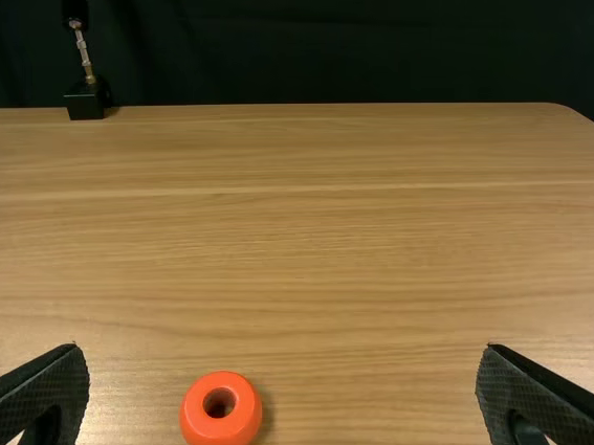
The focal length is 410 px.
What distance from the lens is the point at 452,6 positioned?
624mm

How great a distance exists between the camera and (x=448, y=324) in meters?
0.286

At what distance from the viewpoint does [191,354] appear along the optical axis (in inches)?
10.22

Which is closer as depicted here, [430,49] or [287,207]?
[287,207]

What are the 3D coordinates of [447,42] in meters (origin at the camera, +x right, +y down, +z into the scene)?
(0.241, -0.288, 0.652)

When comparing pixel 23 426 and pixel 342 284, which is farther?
pixel 342 284

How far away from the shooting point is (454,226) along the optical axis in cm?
37.5

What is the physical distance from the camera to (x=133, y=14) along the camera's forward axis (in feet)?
2.050

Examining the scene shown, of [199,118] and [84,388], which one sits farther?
[199,118]

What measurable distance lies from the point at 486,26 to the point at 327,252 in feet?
1.714

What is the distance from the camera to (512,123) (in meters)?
0.566

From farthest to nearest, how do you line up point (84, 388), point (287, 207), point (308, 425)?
point (287, 207) > point (308, 425) > point (84, 388)

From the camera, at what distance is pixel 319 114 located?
22.46 inches

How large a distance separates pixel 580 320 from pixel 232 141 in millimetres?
387

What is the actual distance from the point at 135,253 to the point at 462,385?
0.259m

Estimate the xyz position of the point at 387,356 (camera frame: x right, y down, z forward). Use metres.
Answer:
(0.058, 0.086, 0.264)

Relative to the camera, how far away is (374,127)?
0.542 metres

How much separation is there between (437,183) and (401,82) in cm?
32.1

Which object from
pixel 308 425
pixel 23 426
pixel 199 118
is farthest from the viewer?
pixel 199 118

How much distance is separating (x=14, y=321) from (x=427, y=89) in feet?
2.174

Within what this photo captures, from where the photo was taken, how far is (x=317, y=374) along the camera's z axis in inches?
9.93

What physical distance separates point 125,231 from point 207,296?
11.4 cm

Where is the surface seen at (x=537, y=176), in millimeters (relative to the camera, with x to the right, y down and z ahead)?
(263, -51, 452)
